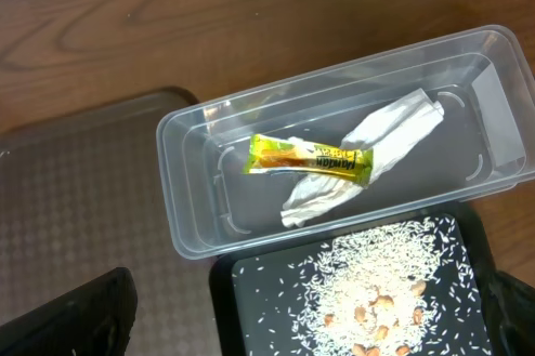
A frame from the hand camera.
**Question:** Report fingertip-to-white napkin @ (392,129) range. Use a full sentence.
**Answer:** The distance separating the white napkin @ (392,129) from the fingertips is 0.296 metres.

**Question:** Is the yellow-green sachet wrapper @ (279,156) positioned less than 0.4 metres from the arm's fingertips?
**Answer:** yes

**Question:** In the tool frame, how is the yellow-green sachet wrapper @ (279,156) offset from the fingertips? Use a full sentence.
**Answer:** Using the gripper's own axes, the move from the fingertips to the yellow-green sachet wrapper @ (279,156) is 0.028 metres left, 0.068 metres down and 0.272 metres forward.

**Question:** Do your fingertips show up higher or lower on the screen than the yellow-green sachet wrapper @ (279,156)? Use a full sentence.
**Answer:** In the image, the fingertips appear lower than the yellow-green sachet wrapper @ (279,156).

